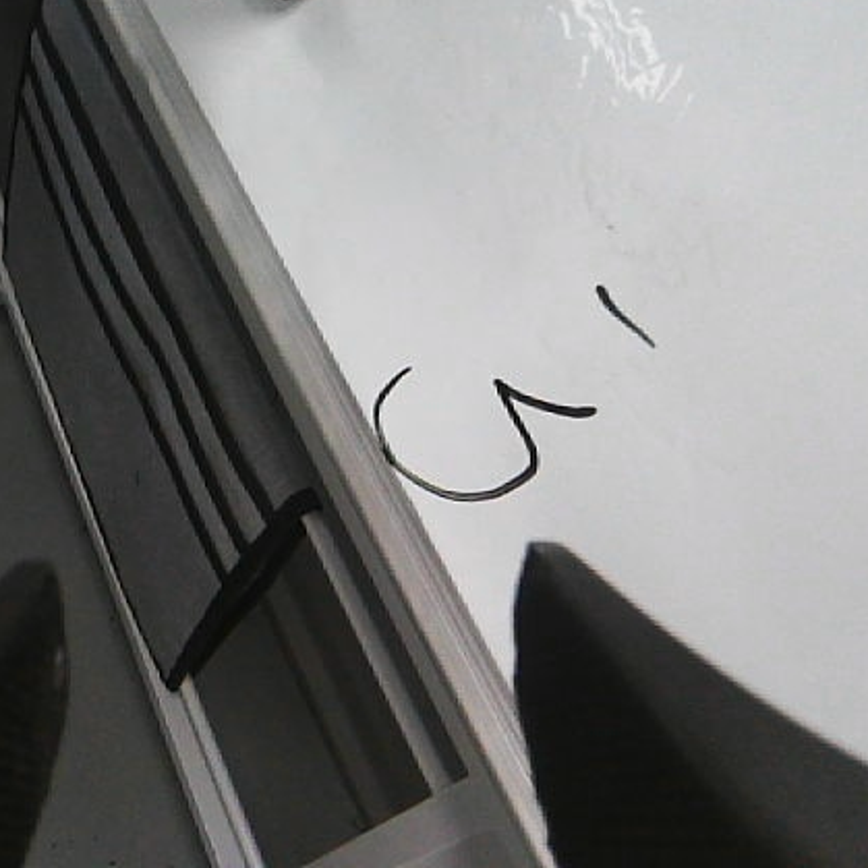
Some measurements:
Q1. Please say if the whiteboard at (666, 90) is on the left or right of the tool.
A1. Right

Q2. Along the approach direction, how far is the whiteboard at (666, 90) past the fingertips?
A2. Approx. 24.5 centimetres

